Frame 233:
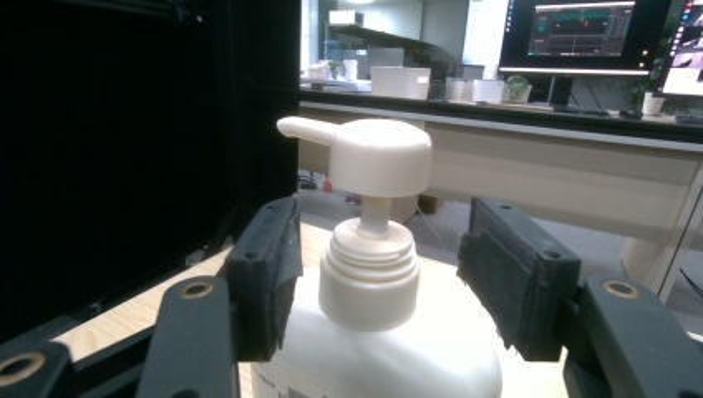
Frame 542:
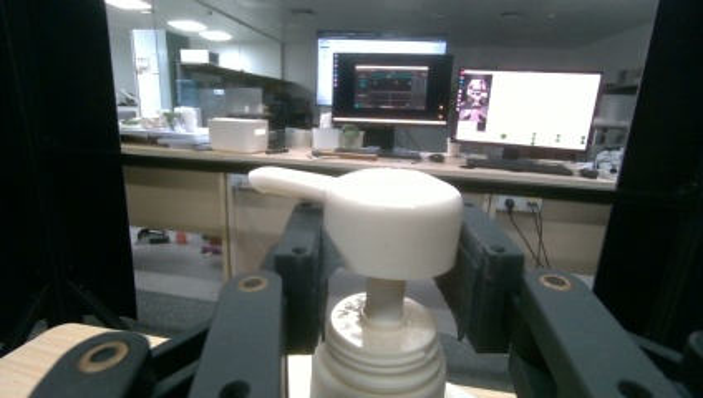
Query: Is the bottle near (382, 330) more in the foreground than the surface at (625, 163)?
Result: Yes
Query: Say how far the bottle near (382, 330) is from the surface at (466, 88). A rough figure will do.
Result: roughly 177 centimeters
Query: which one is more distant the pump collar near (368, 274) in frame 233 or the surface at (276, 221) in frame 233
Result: The more distant is the pump collar near (368, 274) in frame 233.
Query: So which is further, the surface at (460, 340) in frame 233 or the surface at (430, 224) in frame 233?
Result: It would be the surface at (430, 224) in frame 233.
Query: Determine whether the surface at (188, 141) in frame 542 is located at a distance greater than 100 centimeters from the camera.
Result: Yes
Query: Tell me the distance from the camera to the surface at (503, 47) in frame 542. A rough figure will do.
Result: Looks like 376 centimeters.
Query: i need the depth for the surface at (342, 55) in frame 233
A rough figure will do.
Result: I'd estimate 481 centimeters.
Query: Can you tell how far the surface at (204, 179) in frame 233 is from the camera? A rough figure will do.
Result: The camera is 144 centimeters from the surface at (204, 179) in frame 233.
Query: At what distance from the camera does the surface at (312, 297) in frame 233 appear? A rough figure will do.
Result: 13 centimeters, roughly.
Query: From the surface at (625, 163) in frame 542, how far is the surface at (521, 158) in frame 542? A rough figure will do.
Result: 76 centimeters or so.
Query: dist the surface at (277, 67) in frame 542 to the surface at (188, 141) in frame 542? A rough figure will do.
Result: The distance is about 307 centimeters.
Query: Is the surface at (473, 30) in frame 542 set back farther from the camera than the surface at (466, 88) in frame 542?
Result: Yes
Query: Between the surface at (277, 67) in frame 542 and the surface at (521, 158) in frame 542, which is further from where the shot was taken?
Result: It would be the surface at (277, 67) in frame 542.
